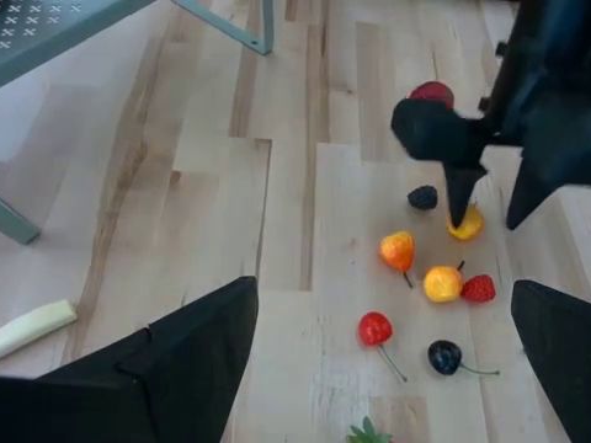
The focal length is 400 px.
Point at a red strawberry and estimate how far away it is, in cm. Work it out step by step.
Position in the image: (479, 287)
Opposite edges: (462, 289), (494, 289)
Size in pixels = 494 - 462 = 32 px
Real size: about 2.5 cm
Distance from the camera = focal length * real size / size in pixels = 400 * 2.5 / 32 = 31.2 cm
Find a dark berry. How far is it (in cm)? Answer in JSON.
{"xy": [422, 198], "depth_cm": 36.2}
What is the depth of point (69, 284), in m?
0.301
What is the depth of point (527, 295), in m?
0.100
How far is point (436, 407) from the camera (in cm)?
29.4
